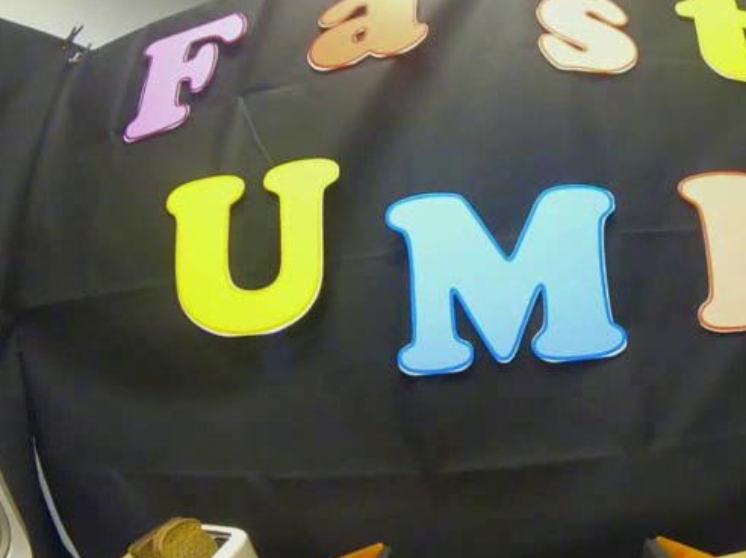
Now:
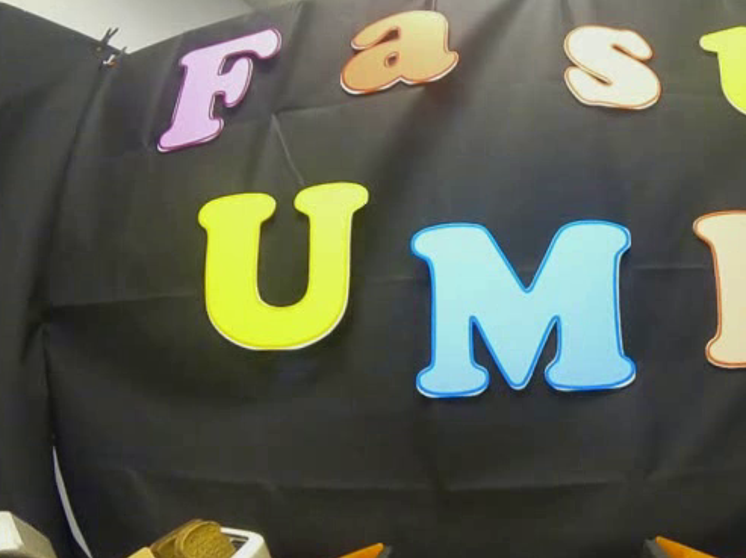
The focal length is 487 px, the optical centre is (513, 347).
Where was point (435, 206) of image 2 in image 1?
[409, 178]
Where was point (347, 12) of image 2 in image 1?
out of view
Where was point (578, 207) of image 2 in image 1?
[558, 173]
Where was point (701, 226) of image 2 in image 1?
[686, 188]
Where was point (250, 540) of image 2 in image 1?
[233, 536]
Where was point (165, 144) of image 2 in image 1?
[132, 134]
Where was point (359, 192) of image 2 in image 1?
[330, 168]
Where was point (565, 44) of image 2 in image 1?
[537, 12]
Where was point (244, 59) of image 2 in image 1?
[209, 45]
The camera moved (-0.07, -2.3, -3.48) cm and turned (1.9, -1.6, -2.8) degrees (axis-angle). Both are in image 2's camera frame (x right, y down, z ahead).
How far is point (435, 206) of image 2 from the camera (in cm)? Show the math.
Match in image 1: (409, 178)
Lens distortion: too large to triangulate
Estimated depth ≈ 76.2 cm
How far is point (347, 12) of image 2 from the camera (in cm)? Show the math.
Match in image 1: out of view, so can't triangulate
Estimated depth ≈ 74.6 cm
